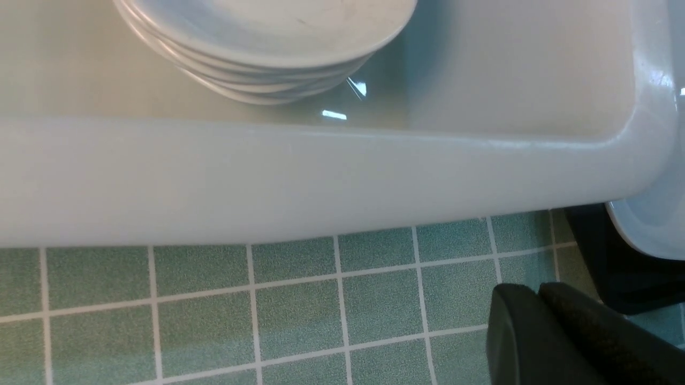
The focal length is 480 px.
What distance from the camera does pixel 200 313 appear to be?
24.2 centimetres

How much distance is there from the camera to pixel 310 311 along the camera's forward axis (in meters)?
0.258

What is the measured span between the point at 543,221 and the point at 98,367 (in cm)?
25.9

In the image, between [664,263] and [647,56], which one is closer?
[647,56]

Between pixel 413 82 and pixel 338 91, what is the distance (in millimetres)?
43

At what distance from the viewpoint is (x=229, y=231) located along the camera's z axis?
0.393 ft

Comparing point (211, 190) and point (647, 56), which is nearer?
point (211, 190)

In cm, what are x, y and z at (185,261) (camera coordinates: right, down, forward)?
(-8.0, 3.2, 24.3)

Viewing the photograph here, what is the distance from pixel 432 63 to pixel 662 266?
21.0 cm

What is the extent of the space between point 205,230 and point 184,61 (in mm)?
101

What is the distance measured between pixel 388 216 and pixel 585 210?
22.0cm

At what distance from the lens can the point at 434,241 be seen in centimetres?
28.2

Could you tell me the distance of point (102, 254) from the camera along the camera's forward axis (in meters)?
0.234

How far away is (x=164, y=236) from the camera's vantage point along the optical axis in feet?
0.382

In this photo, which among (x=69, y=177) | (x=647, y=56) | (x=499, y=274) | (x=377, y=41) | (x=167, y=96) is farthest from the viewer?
(x=499, y=274)

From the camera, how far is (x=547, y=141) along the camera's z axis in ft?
0.471

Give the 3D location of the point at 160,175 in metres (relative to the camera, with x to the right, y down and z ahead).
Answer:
(-0.044, -0.005, 0.115)

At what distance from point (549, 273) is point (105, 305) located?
25.0 cm

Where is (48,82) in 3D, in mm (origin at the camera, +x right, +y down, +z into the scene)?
(-141, -56, 232)

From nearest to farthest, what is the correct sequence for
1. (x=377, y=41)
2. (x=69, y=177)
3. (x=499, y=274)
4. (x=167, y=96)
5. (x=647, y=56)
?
1. (x=69, y=177)
2. (x=647, y=56)
3. (x=377, y=41)
4. (x=167, y=96)
5. (x=499, y=274)

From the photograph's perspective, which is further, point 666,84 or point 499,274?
point 499,274

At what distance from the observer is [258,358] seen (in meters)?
0.248

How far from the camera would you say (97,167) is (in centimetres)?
11.2
